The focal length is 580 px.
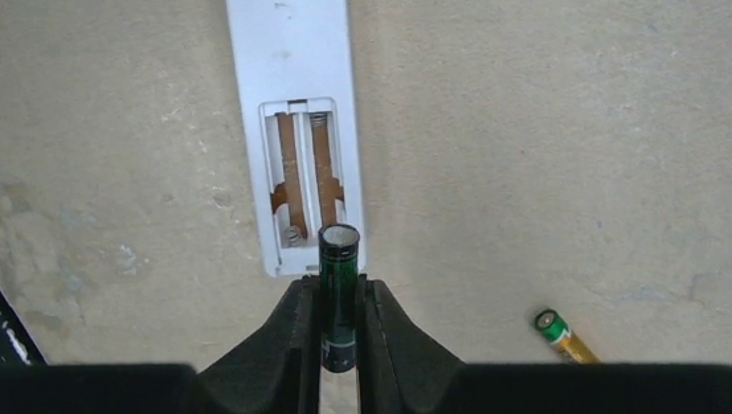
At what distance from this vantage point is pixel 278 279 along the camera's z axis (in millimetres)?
221

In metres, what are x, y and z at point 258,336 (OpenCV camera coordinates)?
(-0.018, 0.022, 0.098)

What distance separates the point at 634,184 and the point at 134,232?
7.27 inches

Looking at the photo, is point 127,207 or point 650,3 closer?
point 650,3

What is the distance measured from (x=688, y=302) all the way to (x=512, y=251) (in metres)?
0.075

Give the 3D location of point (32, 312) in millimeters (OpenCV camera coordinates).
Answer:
(-132, 42, 224)

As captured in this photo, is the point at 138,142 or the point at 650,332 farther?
the point at 650,332

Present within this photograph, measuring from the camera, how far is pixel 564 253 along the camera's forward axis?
220 millimetres

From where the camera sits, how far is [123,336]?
0.230 metres

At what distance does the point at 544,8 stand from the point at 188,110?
0.407 ft

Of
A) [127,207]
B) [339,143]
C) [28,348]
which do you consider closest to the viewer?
[339,143]

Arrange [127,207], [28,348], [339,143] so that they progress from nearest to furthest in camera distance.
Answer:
[339,143] → [127,207] → [28,348]

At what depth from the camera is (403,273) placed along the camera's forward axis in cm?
22.2

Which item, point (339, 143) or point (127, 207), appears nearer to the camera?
point (339, 143)

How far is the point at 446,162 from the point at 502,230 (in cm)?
3.5

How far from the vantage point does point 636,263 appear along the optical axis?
22.3 cm

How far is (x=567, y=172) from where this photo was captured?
208 mm

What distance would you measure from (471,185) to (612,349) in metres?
0.094

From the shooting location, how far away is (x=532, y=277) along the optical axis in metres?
0.224

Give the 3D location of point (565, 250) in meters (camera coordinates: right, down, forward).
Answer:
(0.075, 0.016, 0.220)

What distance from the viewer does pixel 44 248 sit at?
21.4 cm

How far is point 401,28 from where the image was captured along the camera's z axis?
187mm
